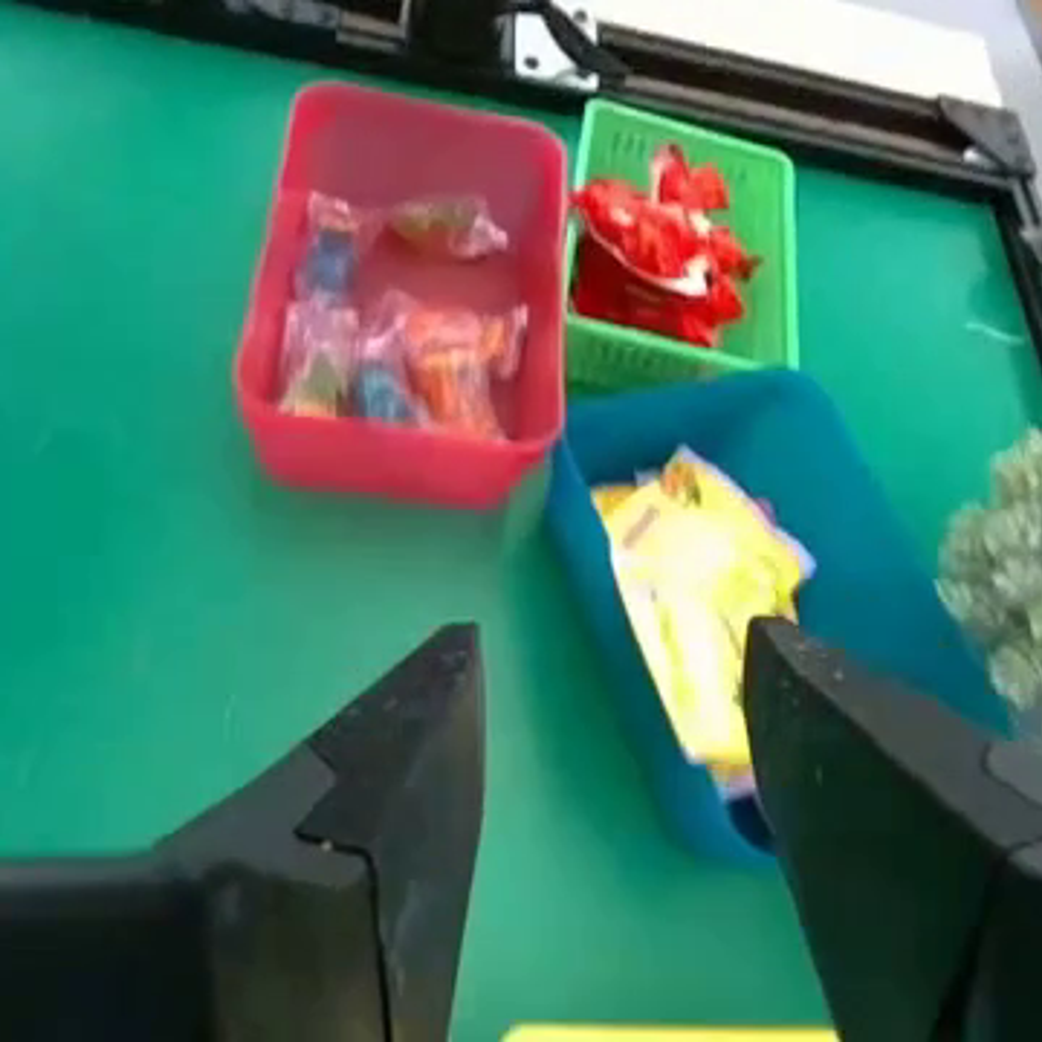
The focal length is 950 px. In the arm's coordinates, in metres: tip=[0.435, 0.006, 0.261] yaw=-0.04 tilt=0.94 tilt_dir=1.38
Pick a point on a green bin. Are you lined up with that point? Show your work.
Green bin: at (620, 360)
Going straight down, the gripper lands at: (393, 966)
Gap right in the picture ~ 0.078 m
Gap up in the picture ~ 0.247 m
Picture right, in the arm's axes = (cos(yaw), sin(yaw)) = (cos(-0.04), sin(-0.04)) = (0.999, -0.040)
Picture up, in the arm's axes = (-sin(yaw), cos(yaw)) = (0.040, 0.999)
Move = gap right * picture right + gap up * picture up = 0.078 * (0.999, -0.040) + 0.247 * (0.040, 0.999) = (0.088, 0.244) m
Target = tip + move = (0.435, 0.006) + (0.088, 0.244) = (0.523, 0.250) m
Distance to move = sqrt(0.088**2 + 0.244**2) = 0.259 m
Lined up (within 0.02 m)? 0.259 >= 0.02, so no
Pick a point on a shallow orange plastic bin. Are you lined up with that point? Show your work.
Shallow orange plastic bin: at (383, 149)
Going straight down, the gripper lands at: (393, 966)
Gap right in the picture ~ -0.039 m
Gap up in the picture ~ 0.348 m
Picture right, in the arm's axes = (cos(yaw), sin(yaw)) = (cos(-0.04), sin(-0.04)) = (0.999, -0.040)
Picture up, in the arm's axes = (-sin(yaw), cos(yaw)) = (0.040, 0.999)
Move = gap right * picture right + gap up * picture up = -0.039 * (0.999, -0.040) + 0.348 * (0.040, 0.999) = (-0.025, 0.349) m
Target = tip + move = (0.435, 0.006) + (-0.025, 0.349) = (0.410, 0.355) m
Distance to move = sqrt((-0.025)**2 + 0.349**2) = 0.350 m
Lined up (within 0.02 m)? 0.350 >= 0.02, so no
